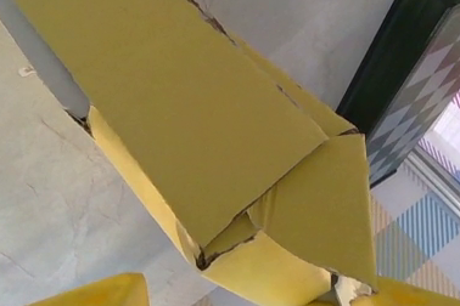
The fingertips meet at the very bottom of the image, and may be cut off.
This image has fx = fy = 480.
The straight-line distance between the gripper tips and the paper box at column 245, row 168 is 26 mm.
